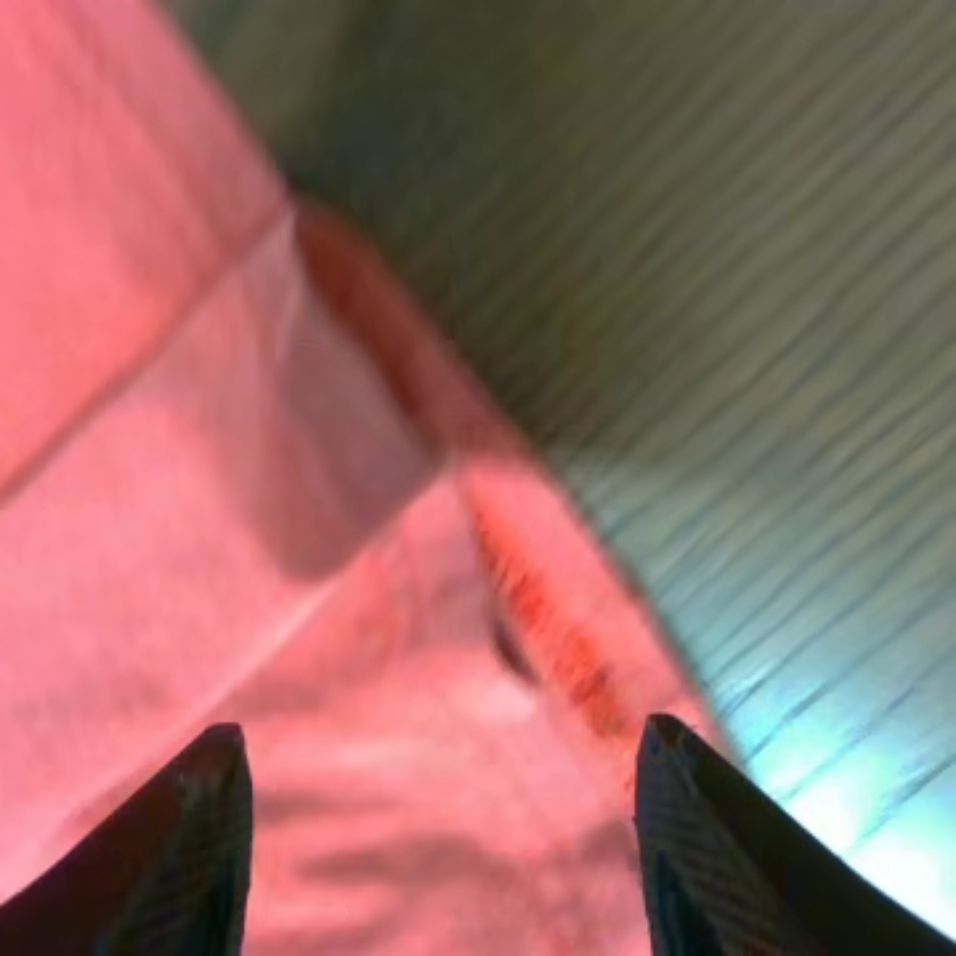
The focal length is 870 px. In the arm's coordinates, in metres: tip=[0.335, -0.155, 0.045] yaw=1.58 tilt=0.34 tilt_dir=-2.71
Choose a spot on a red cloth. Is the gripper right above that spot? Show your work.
Red cloth: at (41, 513)
Where the gripper would land: (485, 636)
Gap right in the picture ~ -0.084 m
Gap up in the picture ~ 0.019 m
Picture right, in the arm's axes = (cos(yaw), sin(yaw)) = (cos(1.58), sin(1.58)) = (-0.009, 1.000)
Picture up, in the arm's axes = (-sin(yaw), cos(yaw)) = (-1.000, -0.009)
Move = gap right * picture right + gap up * picture up = -0.084 * (-0.009, 1.000) + 0.019 * (-1.000, -0.009) = (-0.018, -0.084) m
New position = tip + move = (0.335, -0.155) + (-0.018, -0.084) = (0.317, -0.239) m
Distance to move = sqrt((-0.018)**2 + (-0.084)**2) = 0.086 m
Lined up (within 0.02 m)? 0.086 >= 0.02, so no
